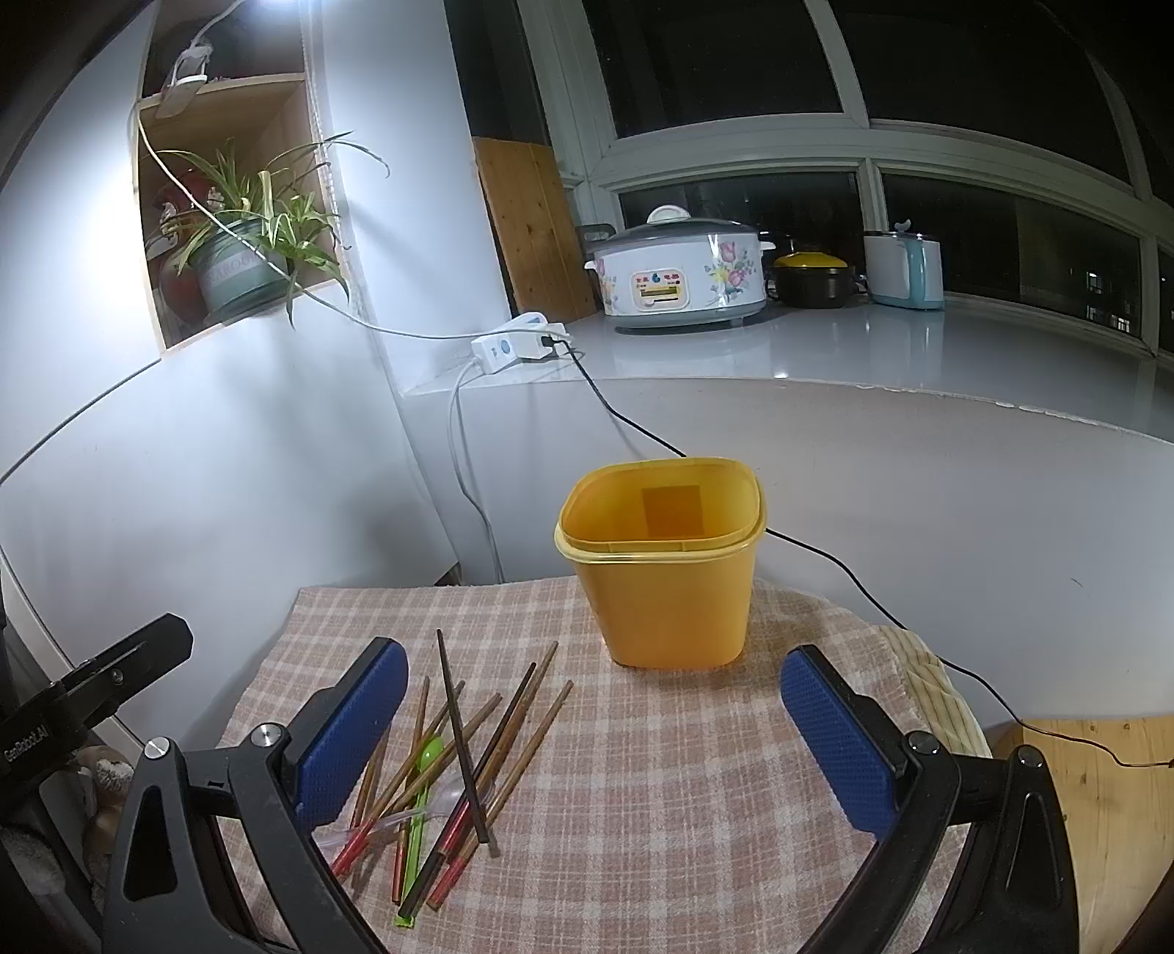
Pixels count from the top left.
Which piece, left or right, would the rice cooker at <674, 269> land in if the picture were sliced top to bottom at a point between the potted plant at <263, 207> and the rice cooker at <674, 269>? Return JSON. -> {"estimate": "right"}
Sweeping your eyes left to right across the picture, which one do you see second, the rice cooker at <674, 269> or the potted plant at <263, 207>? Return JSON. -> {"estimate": "the rice cooker"}
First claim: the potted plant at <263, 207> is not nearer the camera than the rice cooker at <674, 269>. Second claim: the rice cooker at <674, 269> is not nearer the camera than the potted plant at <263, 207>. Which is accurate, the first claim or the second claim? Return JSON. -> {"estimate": "the second claim"}
